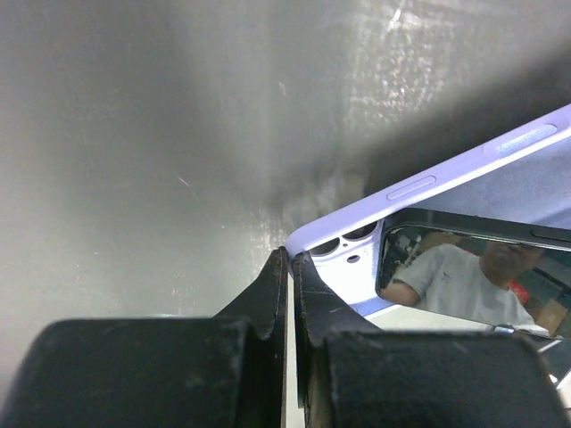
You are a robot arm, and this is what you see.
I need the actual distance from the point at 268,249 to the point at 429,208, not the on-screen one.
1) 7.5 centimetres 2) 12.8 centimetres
1

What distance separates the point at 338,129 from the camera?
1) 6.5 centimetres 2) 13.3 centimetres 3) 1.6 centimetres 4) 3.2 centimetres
2

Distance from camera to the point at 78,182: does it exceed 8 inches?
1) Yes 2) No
2

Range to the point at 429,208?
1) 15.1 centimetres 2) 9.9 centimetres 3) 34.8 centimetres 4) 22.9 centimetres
1

